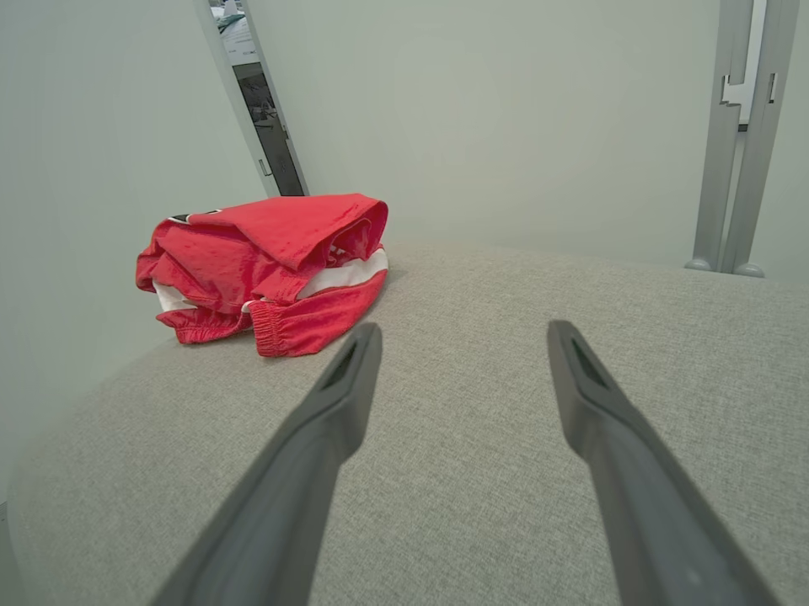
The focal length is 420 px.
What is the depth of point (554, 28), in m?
0.609
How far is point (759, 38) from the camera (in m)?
0.485
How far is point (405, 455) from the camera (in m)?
0.247
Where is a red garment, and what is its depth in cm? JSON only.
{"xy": [270, 263], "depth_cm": 38.3}
